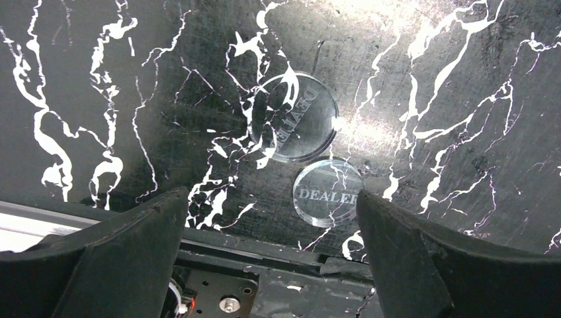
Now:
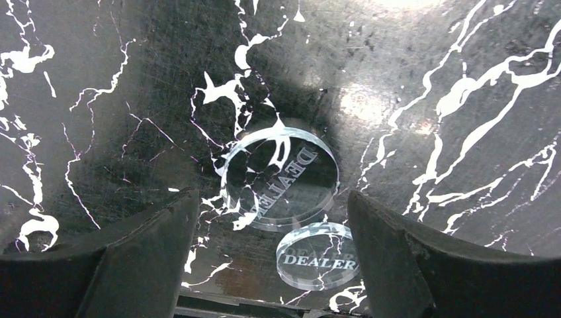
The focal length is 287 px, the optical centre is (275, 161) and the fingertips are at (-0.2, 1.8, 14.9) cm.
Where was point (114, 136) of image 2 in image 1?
[171, 85]
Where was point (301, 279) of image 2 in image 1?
[315, 218]
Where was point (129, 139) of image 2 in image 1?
[181, 87]
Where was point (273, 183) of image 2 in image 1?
[286, 118]
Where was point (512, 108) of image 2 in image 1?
[467, 50]
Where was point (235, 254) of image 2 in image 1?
[259, 194]
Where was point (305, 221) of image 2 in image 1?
[314, 155]
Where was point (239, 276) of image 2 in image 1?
[262, 217]
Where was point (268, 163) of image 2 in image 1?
[282, 102]
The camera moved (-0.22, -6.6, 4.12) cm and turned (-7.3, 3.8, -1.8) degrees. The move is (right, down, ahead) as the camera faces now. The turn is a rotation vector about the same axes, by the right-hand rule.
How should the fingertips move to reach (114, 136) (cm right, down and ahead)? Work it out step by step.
In image 1: (171, 85)
Lens distortion: small
Without the rotation = (171, 85) rotated by (7.3, -3.8, 1.8) degrees = (147, 38)
Shift in y = 38 - 136 = -98 px
Pixels from centre = 38 - 161 = -123 px
Depth = (focal length * move down - pixels from centre * move ahead) / shift = (287 * (-6.6) - (-123) * 4.12) / (-98) = (-1894.2 - (-506.76)) / (-98) = -1387.44 / (-98) = 14.2 cm
Right of the camera = (x - centre x) * depth / focal length = (114 - 275) * 14.2 / 287 = -8.0 cm
Down from the camera = (y - centre y) * depth / focal length = (136 - 161) * 14.2 / 287 = -1.2 cm
From the fingertips = (right, down, depth) - fingertips = (-8.0, -1.2, 14.2) - (-0.2, 1.8, 14.9) = (-7.8, -3.0, -0.7) cm
Between the fingers? no
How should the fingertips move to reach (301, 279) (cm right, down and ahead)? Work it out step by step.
In image 1: (315, 218)
Lens distortion: small
Without the rotation = (315, 218) rotated by (7.3, -3.8, 1.8) degrees = (294, 181)
Shift in y = 181 - 279 = -98 px
Pixels from centre = 181 - 161 = 20 px
Depth = (focal length * move down - pixels from centre * move ahead) / shift = (287 * (-6.6) - 20 * 4.12) / (-98) = (-1894.2 - 82.4) / (-98) = -1976.6 / (-98) = 20.2 cm
Right of the camera = (x - centre x) * depth / focal length = (301 - 275) * 20.2 / 287 = 1.8 cm
Down from the camera = (y - centre y) * depth / focal length = (279 - 161) * 20.2 / 287 = 8.3 cm
From the fingertips = (right, down, depth) - fingertips = (1.8, 8.3, 20.2) - (-0.2, 1.8, 14.9) = (2.0, 6.5, 5.3) cm
Between the fingers? no
